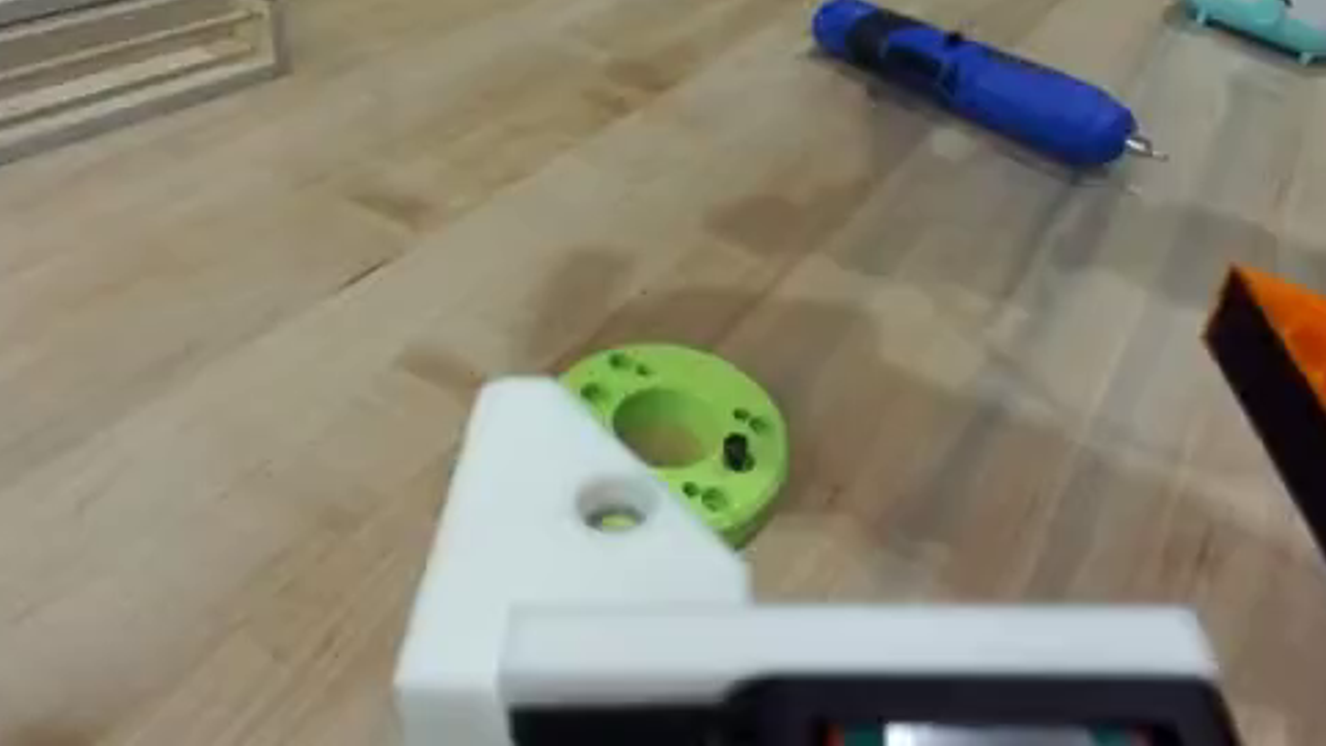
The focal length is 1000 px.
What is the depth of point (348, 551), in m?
0.312
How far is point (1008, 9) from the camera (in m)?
0.771
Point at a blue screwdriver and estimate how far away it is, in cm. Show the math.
Position in the image: (1016, 97)
Edge pixels: (814, 17), (1161, 157)
Size in the image = √((1161 - 814)² + (157 - 17)²) = 374 px
Real size ≈ 22.9 cm
Depth = focal length × real size / size in the image = 1000 × 22.9 / 374 = 61.2 cm
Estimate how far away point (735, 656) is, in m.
0.087
